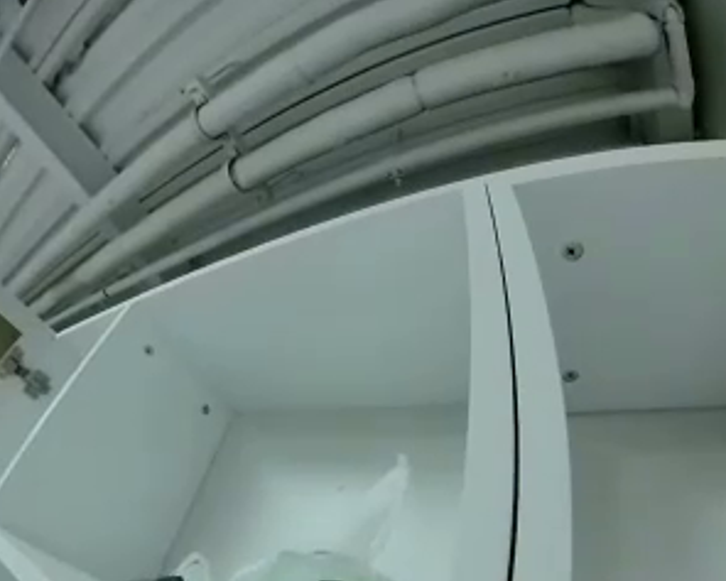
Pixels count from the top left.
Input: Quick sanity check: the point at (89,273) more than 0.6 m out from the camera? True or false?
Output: True.
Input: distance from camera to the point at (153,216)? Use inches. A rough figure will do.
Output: Approx. 44 in.
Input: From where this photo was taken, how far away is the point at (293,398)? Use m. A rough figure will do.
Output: Approx. 0.48 m.
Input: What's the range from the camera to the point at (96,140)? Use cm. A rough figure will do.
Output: Approx. 137 cm.
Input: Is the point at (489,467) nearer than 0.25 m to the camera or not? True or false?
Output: True.
